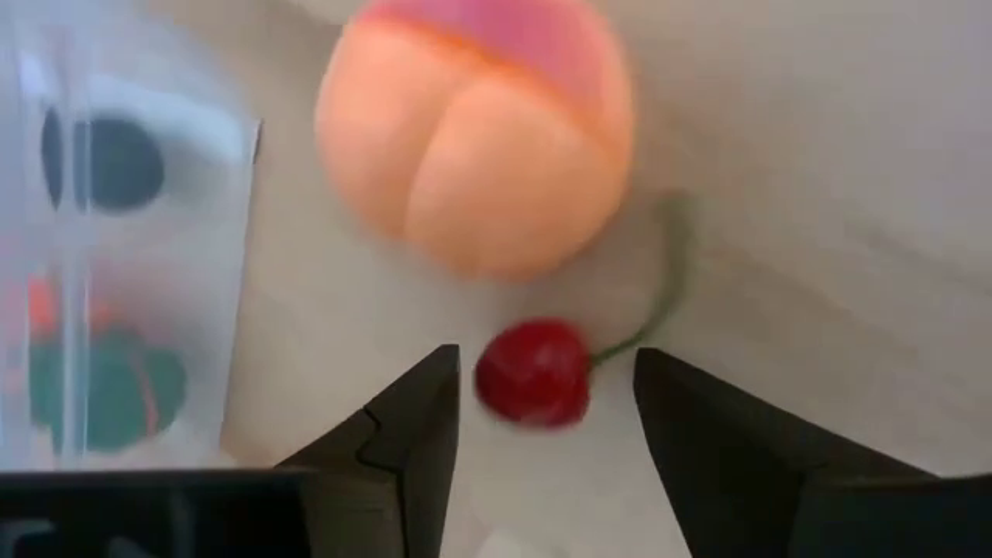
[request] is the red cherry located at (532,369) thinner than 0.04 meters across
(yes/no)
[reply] yes
